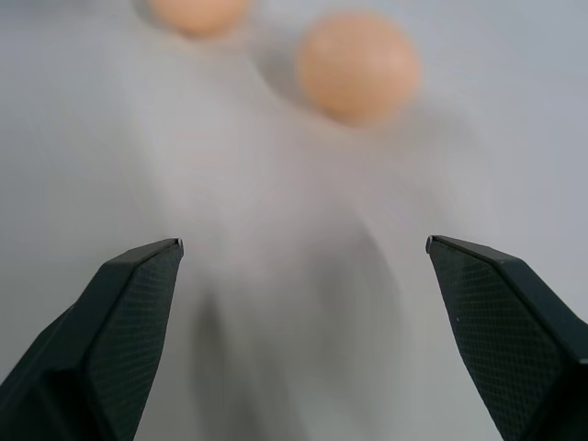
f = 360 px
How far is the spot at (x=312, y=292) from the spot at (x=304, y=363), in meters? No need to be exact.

approx. 0.02 meters

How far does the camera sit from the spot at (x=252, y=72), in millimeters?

approx. 171 millimeters

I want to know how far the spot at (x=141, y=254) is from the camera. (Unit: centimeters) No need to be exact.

approx. 8 centimeters

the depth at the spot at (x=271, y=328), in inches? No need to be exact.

approx. 4 inches

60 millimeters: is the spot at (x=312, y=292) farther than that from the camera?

yes

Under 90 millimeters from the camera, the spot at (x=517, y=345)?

yes

